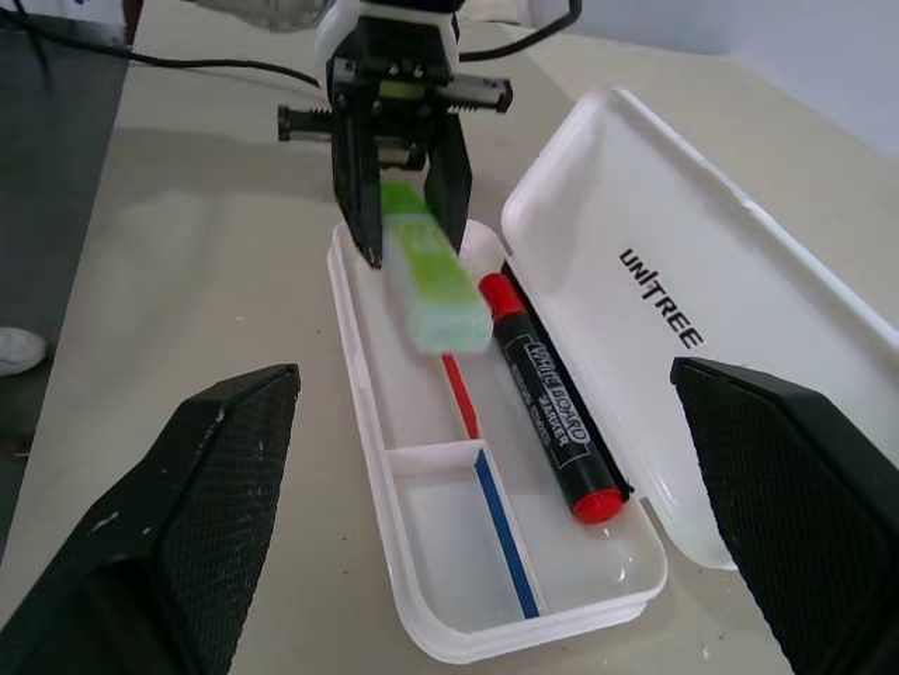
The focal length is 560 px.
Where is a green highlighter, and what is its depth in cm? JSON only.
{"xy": [429, 274], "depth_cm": 19.0}
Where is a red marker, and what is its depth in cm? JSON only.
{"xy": [549, 438], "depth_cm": 21.3}
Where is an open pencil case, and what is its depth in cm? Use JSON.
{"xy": [420, 478], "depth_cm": 20.1}
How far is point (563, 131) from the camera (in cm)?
27.0
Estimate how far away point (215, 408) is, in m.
0.072
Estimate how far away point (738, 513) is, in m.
0.081
